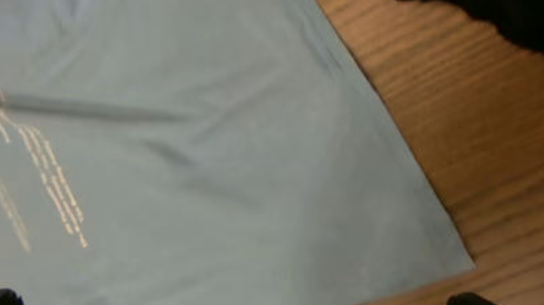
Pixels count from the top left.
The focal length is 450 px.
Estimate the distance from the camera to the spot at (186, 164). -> Maybe 31.7 centimeters.
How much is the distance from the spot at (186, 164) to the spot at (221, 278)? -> It comes to 8.8 centimeters.
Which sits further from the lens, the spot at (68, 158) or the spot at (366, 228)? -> The spot at (68, 158), it's more distant.
